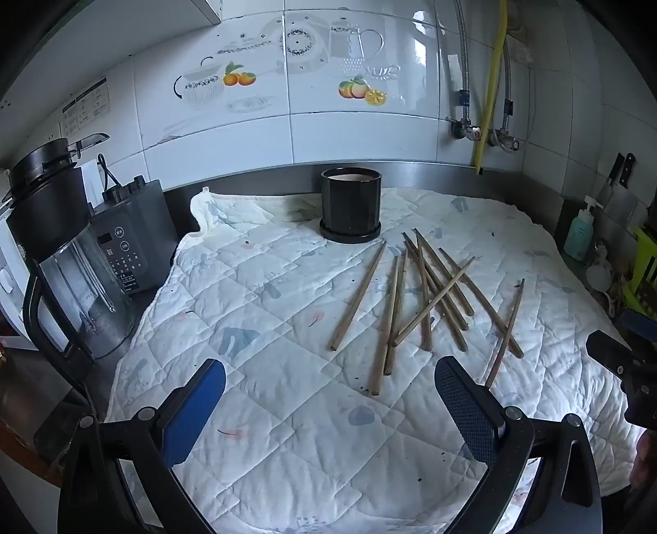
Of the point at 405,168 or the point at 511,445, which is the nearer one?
the point at 511,445

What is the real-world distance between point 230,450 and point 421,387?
0.599 ft

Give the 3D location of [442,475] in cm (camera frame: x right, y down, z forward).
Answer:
(9.1, 15.3, 14.6)

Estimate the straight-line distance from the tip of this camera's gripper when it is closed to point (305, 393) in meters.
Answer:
0.111

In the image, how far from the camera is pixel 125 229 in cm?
28.5

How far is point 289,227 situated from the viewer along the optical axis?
486 millimetres

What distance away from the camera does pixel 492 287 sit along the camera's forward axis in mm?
322

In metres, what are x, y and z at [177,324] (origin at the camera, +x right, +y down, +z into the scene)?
(-0.198, 0.051, 0.285)

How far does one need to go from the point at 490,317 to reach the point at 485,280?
85mm

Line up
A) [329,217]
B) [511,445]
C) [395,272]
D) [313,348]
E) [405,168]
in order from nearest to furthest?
[511,445]
[313,348]
[395,272]
[329,217]
[405,168]

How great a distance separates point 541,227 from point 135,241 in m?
0.826

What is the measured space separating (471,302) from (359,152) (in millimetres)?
379

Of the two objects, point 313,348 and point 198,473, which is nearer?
point 198,473

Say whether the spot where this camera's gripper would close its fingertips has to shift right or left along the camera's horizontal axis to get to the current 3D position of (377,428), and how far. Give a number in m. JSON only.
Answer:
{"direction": "right", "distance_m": 0.042}

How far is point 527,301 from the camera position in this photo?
29.0 cm

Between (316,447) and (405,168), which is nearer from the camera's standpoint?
(316,447)

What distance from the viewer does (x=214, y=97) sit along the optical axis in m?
0.358

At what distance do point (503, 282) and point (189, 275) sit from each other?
50.8 cm

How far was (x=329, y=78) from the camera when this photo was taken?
37.5 centimetres

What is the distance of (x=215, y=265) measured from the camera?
15.44 inches

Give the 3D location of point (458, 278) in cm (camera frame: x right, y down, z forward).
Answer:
(18.3, -1.0, 32.7)

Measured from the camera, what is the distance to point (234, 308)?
0.310 meters

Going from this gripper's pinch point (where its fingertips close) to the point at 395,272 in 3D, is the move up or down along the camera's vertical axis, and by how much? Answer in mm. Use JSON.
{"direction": "up", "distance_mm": 54}

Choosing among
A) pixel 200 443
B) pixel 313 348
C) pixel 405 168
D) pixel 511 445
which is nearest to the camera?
pixel 511 445

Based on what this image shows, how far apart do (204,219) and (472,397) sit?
20.48 inches

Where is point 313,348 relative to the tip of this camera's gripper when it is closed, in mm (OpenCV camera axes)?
(-17, 32, 129)

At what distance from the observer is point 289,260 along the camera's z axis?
39.3cm
